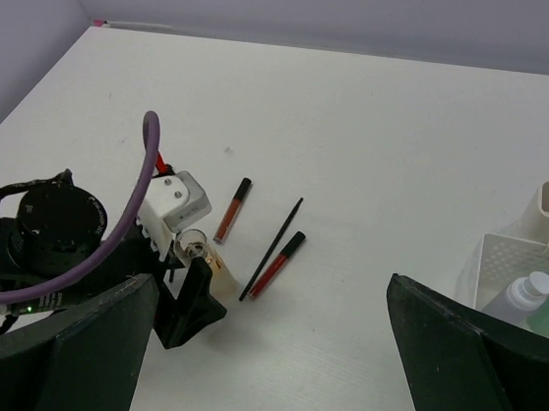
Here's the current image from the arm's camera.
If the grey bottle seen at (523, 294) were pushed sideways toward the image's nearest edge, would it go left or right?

right

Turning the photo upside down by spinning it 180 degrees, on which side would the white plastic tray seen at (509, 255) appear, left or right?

left

